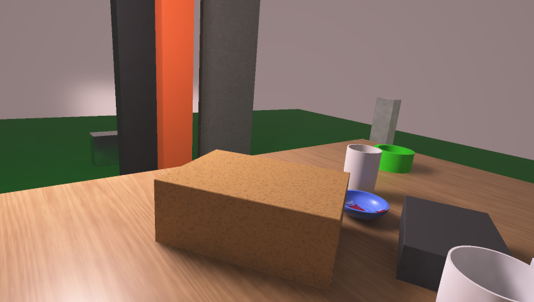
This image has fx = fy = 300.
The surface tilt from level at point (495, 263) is 90°.
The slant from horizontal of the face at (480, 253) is 90°.
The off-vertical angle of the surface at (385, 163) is 0°.
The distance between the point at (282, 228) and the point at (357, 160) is 27.6 cm.
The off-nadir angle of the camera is 74°.
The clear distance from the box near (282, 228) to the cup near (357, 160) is 11.0 cm.
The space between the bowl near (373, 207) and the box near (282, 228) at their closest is 1.0 cm.
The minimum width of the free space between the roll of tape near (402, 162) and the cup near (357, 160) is 16.6 cm.
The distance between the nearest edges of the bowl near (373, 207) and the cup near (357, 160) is 1.7 cm.
